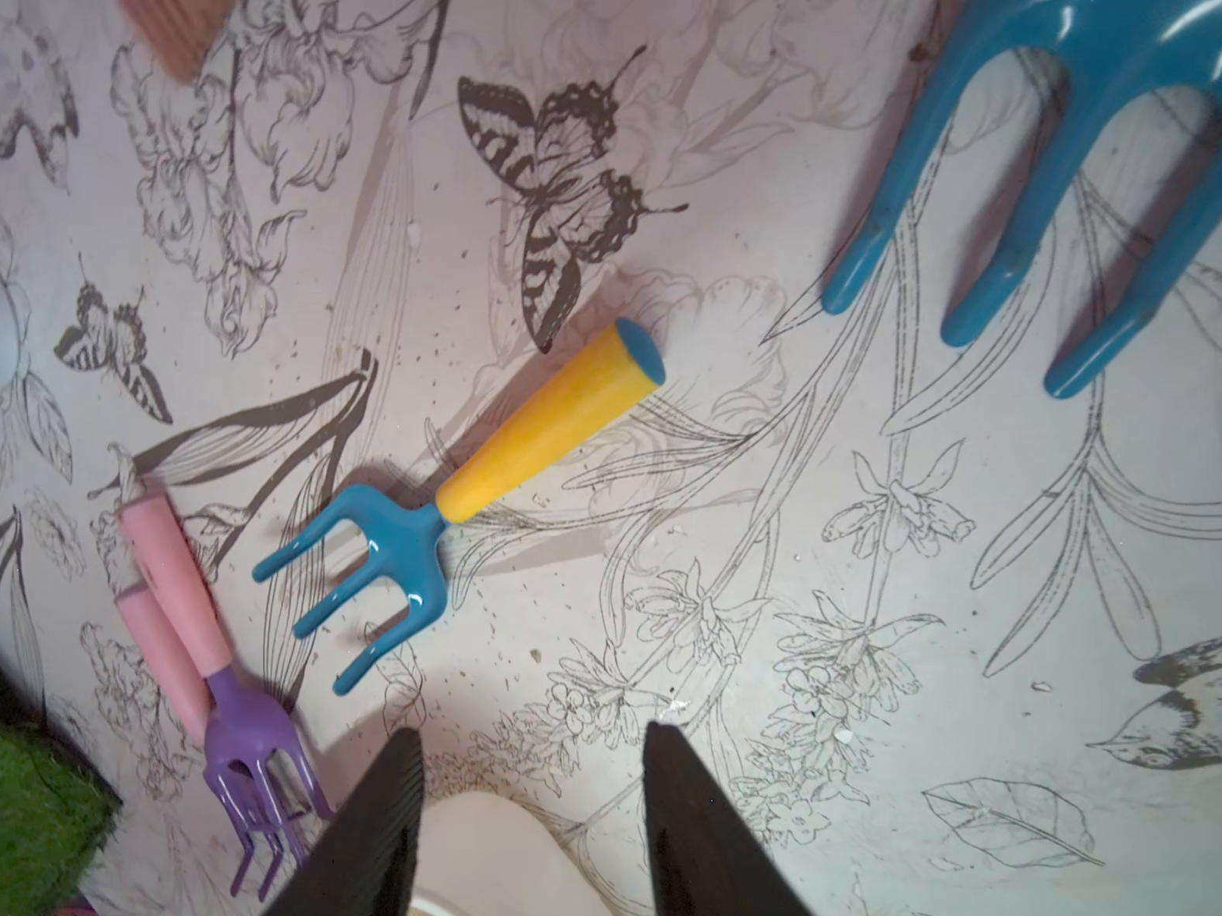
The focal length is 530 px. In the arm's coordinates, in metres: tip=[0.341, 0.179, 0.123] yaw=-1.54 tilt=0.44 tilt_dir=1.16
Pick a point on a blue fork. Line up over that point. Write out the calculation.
Blue fork: pixel (1132, 47)
Spot straight below the gripper: (658, 518)
Offset right in the image ~ 0.099 m
Offset up in the image ~ 0.125 m
Image right, in the arm's axes = (cos(yaw), sin(yaw)) = (cos(-1.54), sin(-1.54)) = (0.031, -1.000)
Image up, in the arm's axes = (-sin(yaw), cos(yaw)) = (1.000, 0.031)
Move = offset right * image right + offset up * image up = 0.099 * (0.031, -1.000) + 0.125 * (1.000, 0.031) = (0.128, -0.095) m
Goal = tip + move = (0.341, 0.179) + (0.128, -0.095) = (0.469, 0.084) m
Distance to move = sqrt(0.128**2 + (-0.095)**2) = 0.159 m
Lined up already (within 0.02 m)? 0.159 >= 0.02, so no
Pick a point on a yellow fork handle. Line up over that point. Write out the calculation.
Yellow fork handle: pixel (612, 372)
Spot straight below the gripper: (658, 518)
Offset right in the image ~ -0.013 m
Offset up in the image ~ 0.053 m
Image right, in the arm's axes = (cos(yaw), sin(yaw)) = (cos(-1.54), sin(-1.54)) = (0.031, -1.000)
Image up, in the arm's axes = (-sin(yaw), cos(yaw)) = (1.000, 0.031)
Move = offset right * image right + offset up * image up = -0.013 * (0.031, -1.000) + 0.053 * (1.000, 0.031) = (0.053, 0.015) m
Goal = tip + move = (0.341, 0.179) + (0.053, 0.015) = (0.394, 0.194) m
Distance to move = sqrt(0.053**2 + 0.015**2) = 0.055 m
Lined up already (within 0.02 m)? 0.055 >= 0.02, so no
